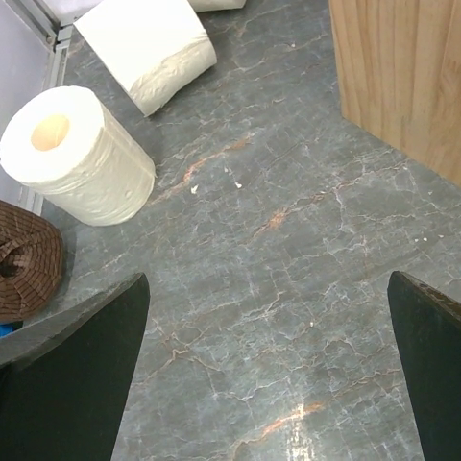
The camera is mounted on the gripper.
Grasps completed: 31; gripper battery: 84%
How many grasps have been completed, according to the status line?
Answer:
31 grasps
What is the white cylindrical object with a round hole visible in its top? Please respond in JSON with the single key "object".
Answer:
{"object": "paper roll"}
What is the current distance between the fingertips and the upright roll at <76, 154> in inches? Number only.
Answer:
10.7
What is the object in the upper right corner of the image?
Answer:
A light wooden block or panel
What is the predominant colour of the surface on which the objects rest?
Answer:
The surface is predominantly grey.
